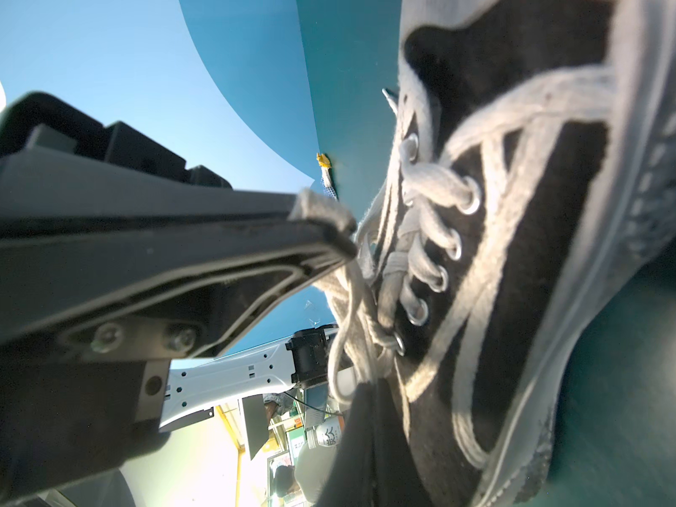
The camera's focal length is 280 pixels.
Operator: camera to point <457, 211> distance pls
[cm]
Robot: 6.9
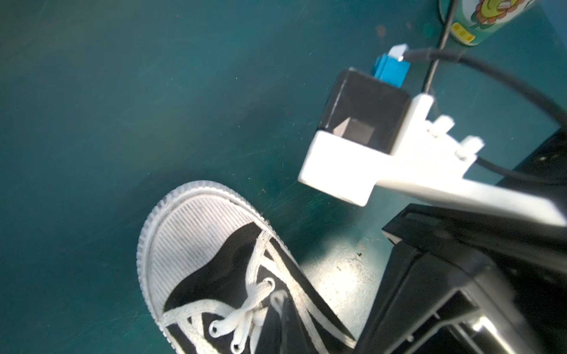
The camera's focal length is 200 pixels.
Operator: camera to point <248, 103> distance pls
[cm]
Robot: 17.3
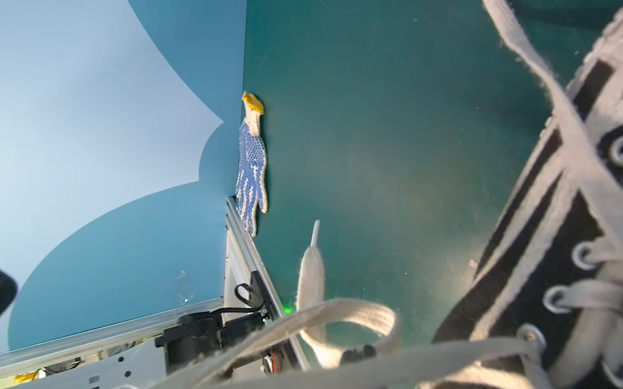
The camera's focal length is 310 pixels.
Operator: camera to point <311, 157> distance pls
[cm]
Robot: 34.3
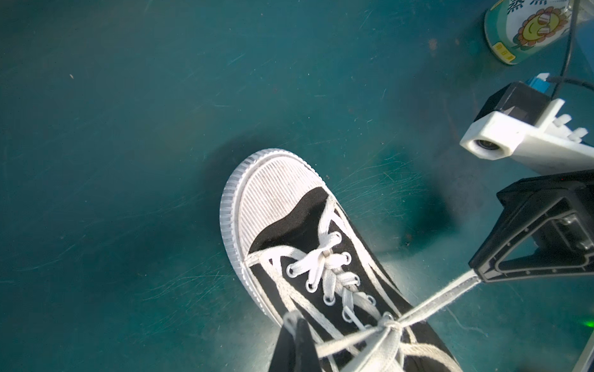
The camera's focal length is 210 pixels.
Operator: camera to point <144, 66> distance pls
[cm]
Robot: 17.5
